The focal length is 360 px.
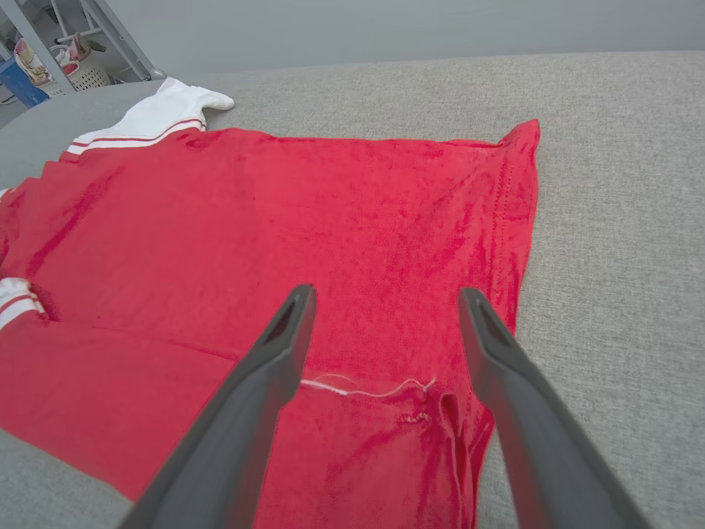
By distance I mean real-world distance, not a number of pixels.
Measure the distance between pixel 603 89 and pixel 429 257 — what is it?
0.624 feet

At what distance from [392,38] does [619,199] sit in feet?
1.460

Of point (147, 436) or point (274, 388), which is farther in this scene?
point (147, 436)

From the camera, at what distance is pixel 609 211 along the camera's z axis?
186 mm

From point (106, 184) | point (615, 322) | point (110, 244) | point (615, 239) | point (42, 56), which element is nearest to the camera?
point (615, 322)

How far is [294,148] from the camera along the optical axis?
0.895 ft

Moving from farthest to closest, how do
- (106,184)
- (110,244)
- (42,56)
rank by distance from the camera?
(42,56)
(106,184)
(110,244)

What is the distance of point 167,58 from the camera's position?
2.391 feet

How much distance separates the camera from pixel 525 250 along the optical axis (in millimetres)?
181

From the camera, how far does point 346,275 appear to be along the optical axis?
0.205 meters

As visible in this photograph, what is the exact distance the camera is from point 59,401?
221 millimetres

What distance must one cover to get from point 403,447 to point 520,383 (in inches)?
3.73

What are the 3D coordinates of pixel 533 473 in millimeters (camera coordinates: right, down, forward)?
(31, 36, 60)

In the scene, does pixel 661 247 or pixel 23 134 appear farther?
pixel 23 134

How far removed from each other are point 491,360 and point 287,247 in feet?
0.548

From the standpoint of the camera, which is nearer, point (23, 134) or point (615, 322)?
point (615, 322)

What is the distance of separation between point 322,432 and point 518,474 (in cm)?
11.4

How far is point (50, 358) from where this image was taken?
238mm

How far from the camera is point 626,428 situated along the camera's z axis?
136 millimetres

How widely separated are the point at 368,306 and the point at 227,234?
117 millimetres

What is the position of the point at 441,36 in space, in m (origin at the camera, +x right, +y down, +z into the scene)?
(0.122, -0.314, 0.484)

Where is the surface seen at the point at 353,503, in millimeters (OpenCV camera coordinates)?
(0, 99, 147)

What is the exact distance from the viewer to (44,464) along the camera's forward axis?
0.209 m
